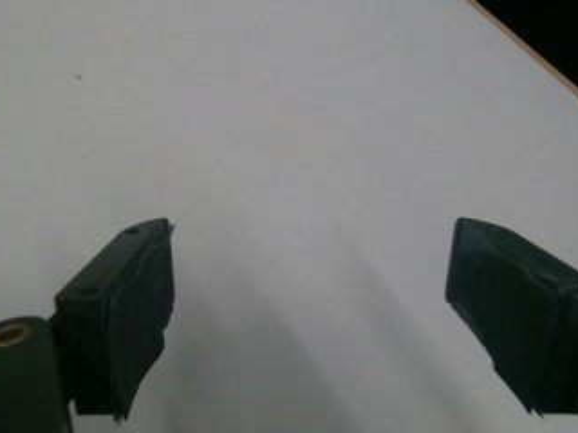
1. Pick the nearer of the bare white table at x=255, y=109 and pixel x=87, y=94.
Pixel x=87, y=94
